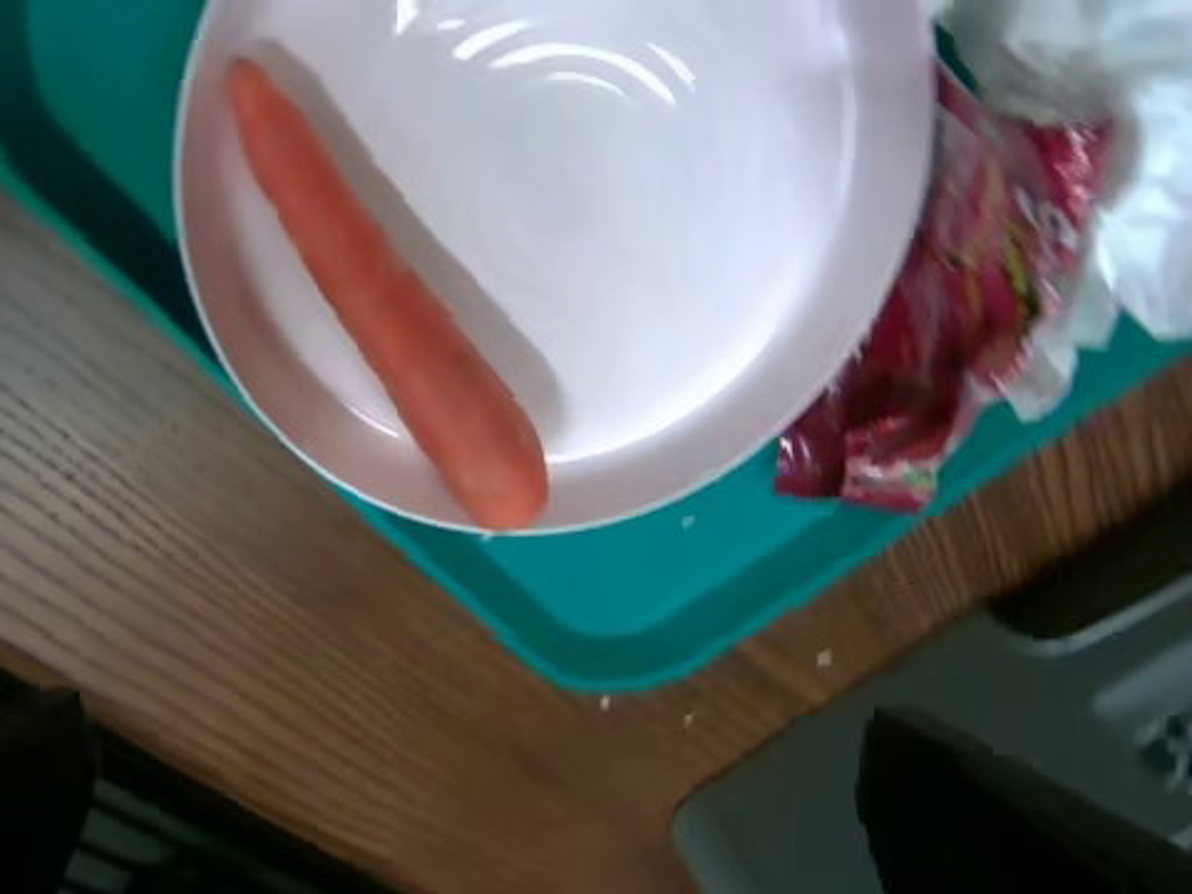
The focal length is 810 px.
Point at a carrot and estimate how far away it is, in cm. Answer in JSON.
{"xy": [468, 423], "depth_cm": 20.6}
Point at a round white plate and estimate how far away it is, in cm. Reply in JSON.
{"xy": [634, 162], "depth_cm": 21.1}
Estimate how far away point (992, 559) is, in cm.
32.7
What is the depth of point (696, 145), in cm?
21.1
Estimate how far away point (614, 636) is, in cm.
30.0
